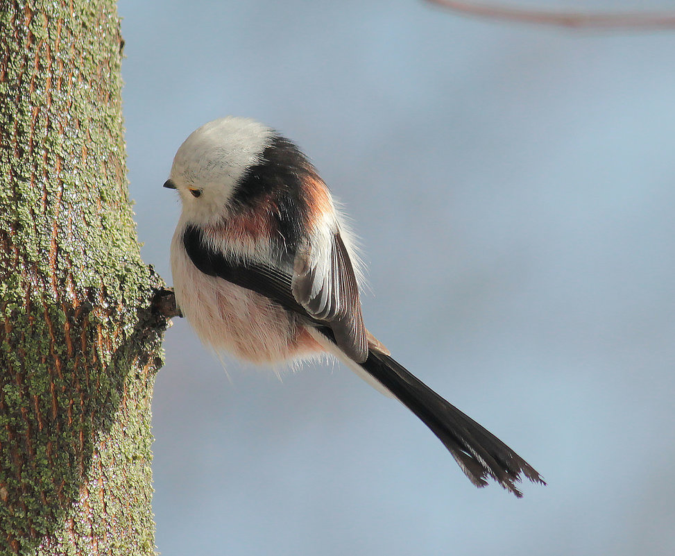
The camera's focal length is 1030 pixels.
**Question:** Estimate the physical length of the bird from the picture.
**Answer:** The longest side of the bird is approximately 13.0 cm.

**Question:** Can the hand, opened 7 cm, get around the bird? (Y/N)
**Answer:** Y

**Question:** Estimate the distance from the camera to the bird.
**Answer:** The z-distance from the camera to the bird is 26.3 cm.

